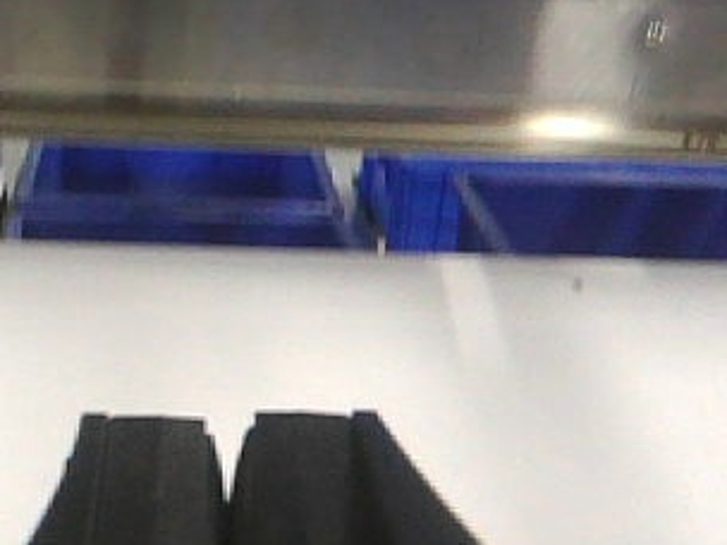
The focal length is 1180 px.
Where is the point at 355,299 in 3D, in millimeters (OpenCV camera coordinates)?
(-5, 15, 643)

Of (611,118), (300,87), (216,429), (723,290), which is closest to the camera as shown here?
(216,429)

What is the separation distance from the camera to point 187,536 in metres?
0.094

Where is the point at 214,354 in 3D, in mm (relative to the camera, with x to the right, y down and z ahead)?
(-75, 42, 591)

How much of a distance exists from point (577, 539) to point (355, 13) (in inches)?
10.37

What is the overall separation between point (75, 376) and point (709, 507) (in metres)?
0.296

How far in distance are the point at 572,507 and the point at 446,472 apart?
0.056 metres

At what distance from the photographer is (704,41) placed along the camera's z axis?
61.3 cm

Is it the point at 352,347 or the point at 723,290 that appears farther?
the point at 723,290

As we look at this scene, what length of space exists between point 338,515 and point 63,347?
0.501m

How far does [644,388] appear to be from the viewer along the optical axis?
62.0cm

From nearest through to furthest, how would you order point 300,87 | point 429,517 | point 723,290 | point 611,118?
1. point 429,517
2. point 300,87
3. point 611,118
4. point 723,290

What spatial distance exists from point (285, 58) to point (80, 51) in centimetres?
10.3

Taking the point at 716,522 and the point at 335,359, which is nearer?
the point at 716,522

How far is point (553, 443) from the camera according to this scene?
0.578 m

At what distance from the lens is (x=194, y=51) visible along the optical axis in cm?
57.8

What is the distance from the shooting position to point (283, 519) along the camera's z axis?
0.101 metres

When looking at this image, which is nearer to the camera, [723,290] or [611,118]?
[611,118]

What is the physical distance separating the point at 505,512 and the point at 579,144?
0.684 ft

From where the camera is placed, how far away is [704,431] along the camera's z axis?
60.1 cm

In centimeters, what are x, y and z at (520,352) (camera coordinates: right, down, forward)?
(8.0, 4.1, 62.8)

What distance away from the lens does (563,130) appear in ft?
2.114

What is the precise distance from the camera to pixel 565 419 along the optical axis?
0.593 m
